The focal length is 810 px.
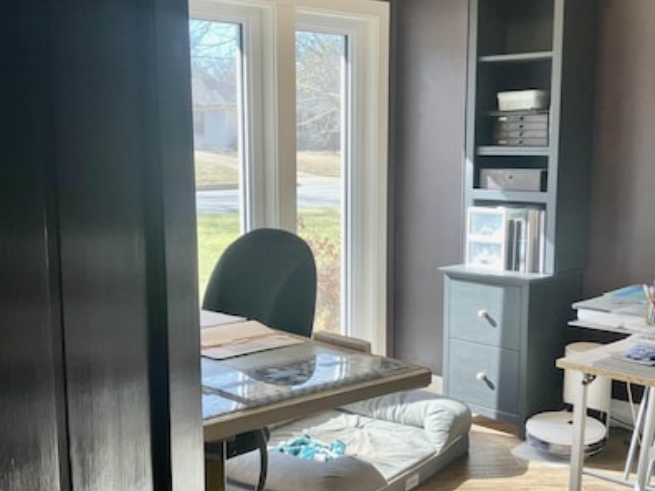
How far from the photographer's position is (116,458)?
783 mm

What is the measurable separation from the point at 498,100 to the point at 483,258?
2.59 ft

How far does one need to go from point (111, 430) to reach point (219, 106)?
10.2ft

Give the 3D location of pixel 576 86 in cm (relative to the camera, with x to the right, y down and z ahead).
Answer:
(116, -74, 381)

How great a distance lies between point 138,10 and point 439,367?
3.80 meters

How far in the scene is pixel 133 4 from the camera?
0.80 m

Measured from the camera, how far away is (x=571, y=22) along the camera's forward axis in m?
3.72

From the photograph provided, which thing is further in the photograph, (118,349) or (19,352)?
(118,349)

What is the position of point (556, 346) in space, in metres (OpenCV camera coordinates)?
(1.09, 0.48, 3.89)

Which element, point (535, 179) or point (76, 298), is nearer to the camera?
point (76, 298)

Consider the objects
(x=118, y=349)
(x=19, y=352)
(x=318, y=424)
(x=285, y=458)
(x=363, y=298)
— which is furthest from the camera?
(x=363, y=298)

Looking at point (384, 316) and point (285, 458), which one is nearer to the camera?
point (285, 458)

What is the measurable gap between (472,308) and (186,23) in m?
3.18

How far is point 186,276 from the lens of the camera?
0.90 metres

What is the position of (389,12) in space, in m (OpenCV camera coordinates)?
(0.32, -1.21, 4.26)

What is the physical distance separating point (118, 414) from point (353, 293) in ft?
12.2

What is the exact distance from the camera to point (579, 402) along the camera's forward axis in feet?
7.87

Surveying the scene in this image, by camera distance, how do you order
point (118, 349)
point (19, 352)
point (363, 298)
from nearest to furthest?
point (19, 352) → point (118, 349) → point (363, 298)

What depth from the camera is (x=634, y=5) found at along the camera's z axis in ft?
12.3

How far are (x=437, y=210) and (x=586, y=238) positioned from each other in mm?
764

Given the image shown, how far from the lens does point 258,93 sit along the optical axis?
386 centimetres

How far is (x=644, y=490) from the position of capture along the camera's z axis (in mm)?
2769

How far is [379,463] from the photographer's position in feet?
10.7
